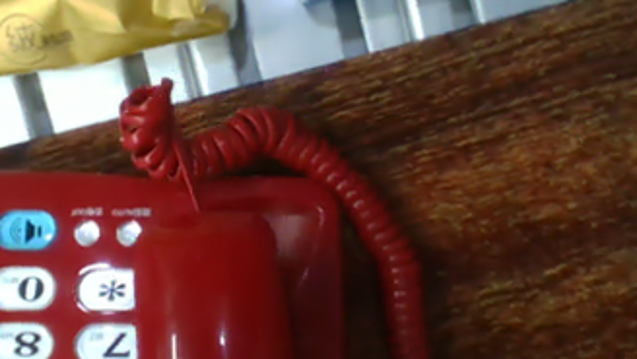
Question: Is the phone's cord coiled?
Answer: Yes, it's coiled.

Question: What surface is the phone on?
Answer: A brown wooden surface

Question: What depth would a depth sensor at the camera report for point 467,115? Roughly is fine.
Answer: I'd estimate 32 centimeters.

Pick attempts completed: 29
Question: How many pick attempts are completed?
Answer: 29 pick attempts have been completed.

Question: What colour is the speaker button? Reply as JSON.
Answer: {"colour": "blue"}

